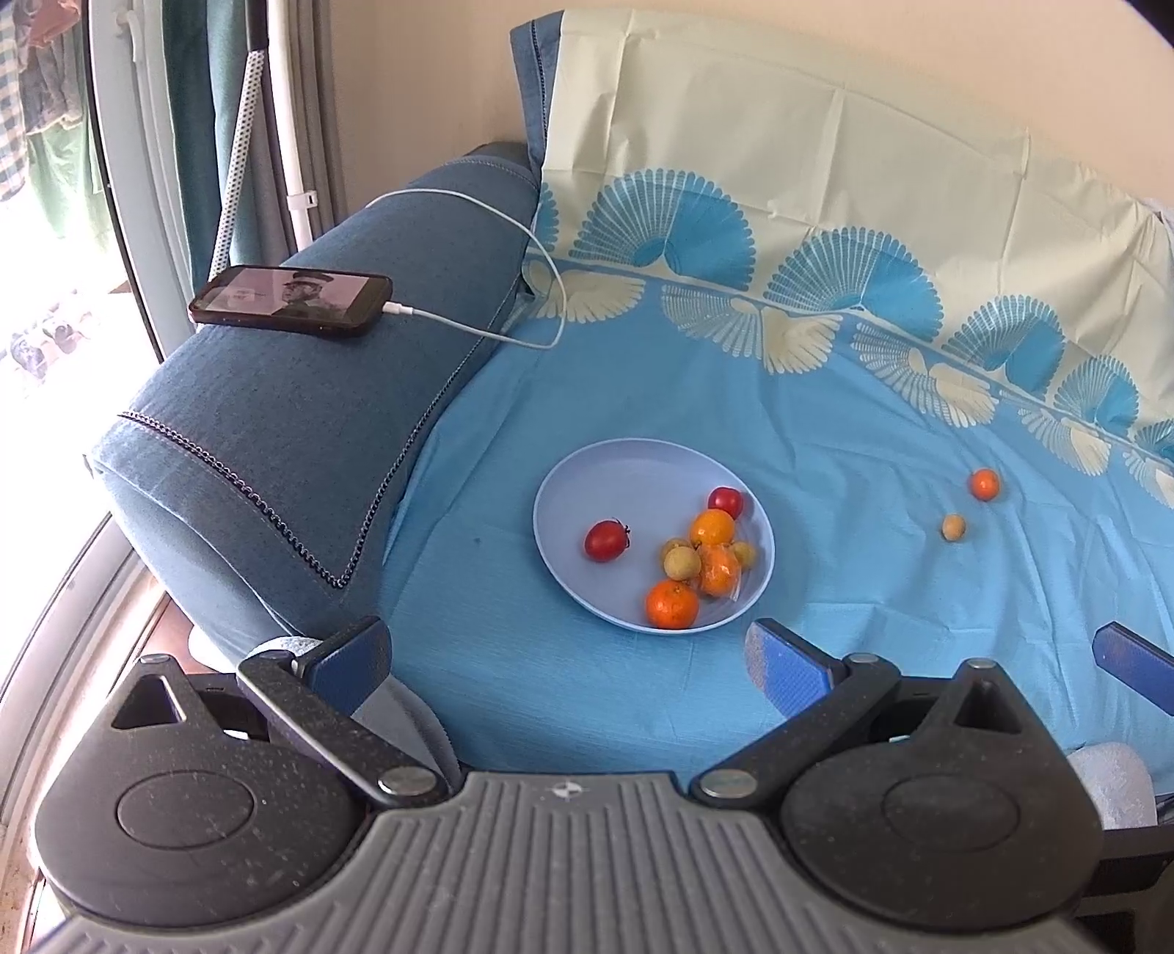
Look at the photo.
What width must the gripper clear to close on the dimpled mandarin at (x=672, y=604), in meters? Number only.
0.04
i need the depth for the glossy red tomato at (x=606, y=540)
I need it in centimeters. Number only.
41
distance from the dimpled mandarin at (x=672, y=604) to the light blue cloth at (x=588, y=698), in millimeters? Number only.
86
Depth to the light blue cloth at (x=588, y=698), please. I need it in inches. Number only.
14
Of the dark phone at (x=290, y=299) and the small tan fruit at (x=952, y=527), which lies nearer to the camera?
dark phone
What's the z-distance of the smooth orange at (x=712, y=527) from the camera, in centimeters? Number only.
42
